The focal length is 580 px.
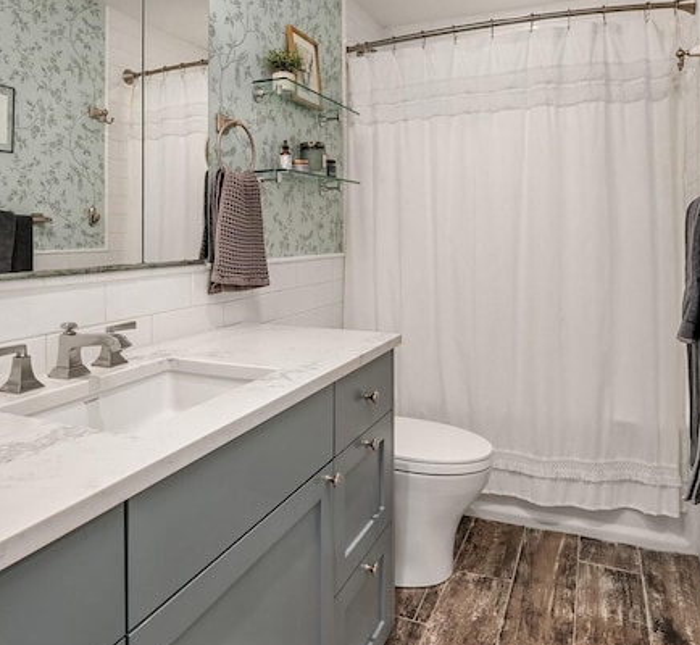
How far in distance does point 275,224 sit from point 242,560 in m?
1.35

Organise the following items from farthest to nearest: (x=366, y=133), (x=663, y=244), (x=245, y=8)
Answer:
1. (x=366, y=133)
2. (x=663, y=244)
3. (x=245, y=8)

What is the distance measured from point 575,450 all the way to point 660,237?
0.92m

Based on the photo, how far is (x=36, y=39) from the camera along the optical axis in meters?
1.18

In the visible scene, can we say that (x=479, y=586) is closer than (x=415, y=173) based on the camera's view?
Yes

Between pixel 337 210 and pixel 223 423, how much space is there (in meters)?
1.82

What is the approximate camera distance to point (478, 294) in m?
2.48

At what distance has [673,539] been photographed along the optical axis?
7.72 feet

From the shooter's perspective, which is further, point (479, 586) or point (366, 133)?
point (366, 133)

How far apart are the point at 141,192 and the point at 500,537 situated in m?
1.96

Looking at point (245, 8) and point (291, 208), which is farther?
point (291, 208)

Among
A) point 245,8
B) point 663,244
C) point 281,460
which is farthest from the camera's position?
point 663,244

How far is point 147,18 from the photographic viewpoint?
1.45 m

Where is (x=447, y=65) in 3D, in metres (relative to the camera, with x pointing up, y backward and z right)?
(1.11, -2.41, 0.42)

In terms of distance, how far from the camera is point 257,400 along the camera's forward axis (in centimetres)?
104

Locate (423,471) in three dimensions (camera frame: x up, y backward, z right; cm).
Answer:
(-49, -199, 25)

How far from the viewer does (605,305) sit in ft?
7.52

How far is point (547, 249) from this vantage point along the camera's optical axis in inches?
92.2

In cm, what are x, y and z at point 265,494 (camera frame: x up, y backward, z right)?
(-30, -107, -15)

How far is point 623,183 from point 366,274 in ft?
3.72

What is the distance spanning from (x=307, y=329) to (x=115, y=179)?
0.69 meters

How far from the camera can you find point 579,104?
7.31 feet

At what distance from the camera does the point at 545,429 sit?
2446mm
